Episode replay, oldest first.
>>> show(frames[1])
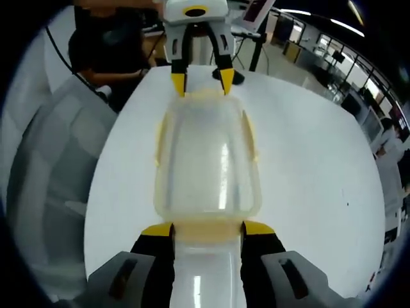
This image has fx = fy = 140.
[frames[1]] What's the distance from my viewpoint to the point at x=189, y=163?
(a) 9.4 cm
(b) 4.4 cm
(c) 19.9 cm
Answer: c
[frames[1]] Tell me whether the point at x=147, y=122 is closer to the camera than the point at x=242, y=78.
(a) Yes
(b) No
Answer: a
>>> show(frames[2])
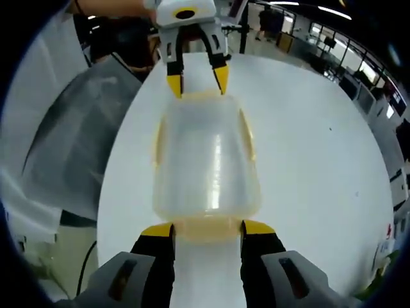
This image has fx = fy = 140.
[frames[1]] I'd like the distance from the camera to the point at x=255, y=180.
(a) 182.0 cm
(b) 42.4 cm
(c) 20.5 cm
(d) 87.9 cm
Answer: c
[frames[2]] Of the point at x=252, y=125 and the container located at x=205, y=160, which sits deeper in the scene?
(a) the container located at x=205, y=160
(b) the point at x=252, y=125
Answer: b
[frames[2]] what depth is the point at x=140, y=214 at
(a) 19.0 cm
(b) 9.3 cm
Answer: a
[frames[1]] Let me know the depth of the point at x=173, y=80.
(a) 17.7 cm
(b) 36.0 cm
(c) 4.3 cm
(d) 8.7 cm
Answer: a
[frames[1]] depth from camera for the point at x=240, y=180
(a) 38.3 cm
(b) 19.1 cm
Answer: b
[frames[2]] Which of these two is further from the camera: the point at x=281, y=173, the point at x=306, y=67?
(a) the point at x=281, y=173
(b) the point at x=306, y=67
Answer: b
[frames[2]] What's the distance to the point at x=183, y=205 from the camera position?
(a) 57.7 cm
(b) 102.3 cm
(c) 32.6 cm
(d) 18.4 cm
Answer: d
